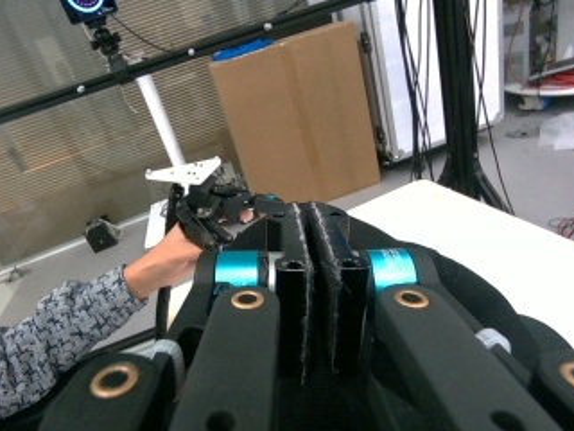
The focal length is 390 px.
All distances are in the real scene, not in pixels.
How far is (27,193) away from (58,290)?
7.459ft

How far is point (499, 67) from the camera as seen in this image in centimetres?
224.8

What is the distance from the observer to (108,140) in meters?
2.353

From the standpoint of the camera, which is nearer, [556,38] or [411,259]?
[411,259]

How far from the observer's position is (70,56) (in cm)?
212.5

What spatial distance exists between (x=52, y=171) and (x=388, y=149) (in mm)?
2016

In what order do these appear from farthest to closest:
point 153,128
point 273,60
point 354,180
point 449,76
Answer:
point 153,128, point 354,180, point 273,60, point 449,76

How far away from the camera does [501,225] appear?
24.65 inches

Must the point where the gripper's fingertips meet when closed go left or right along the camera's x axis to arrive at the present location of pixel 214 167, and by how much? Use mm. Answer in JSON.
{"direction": "left", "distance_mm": 92}

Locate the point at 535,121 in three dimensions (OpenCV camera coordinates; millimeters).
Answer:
(1522, -579, 2476)

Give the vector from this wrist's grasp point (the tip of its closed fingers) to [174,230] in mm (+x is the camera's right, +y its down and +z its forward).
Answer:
(-151, 12, 395)

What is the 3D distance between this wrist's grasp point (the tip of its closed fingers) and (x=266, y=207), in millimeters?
412

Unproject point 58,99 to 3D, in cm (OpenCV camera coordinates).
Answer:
(-64.3, -32.5, 105.0)

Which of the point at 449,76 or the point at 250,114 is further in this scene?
the point at 250,114

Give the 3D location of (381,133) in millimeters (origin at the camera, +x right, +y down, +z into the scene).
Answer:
(502, -439, 2126)

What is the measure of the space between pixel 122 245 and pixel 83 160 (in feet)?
1.943

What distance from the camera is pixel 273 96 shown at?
182.8 cm

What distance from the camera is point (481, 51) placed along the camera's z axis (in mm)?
2120

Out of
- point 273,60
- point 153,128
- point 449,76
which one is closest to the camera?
point 449,76

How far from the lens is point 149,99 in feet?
6.147

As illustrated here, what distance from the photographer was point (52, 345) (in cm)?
48.2

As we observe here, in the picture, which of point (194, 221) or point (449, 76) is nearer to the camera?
point (194, 221)

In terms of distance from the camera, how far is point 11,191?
2.309m

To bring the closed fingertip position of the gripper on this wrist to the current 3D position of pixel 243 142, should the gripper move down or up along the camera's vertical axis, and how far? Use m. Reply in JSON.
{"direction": "up", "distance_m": 0.358}

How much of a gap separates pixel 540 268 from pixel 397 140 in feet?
5.368

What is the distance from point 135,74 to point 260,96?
2.597 feet

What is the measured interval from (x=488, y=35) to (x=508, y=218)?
1952 mm
